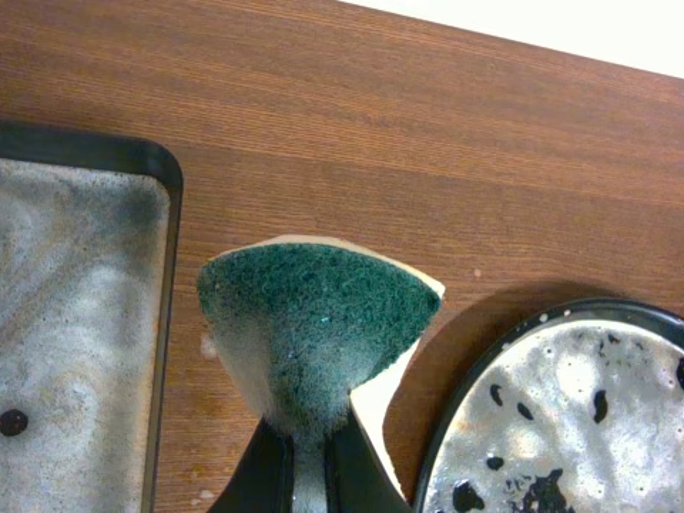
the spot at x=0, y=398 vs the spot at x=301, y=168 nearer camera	spot at x=0, y=398
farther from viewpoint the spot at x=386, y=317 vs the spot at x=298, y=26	spot at x=298, y=26
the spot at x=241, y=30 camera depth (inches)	13.5
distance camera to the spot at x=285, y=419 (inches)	3.1
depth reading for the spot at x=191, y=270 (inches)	11.3
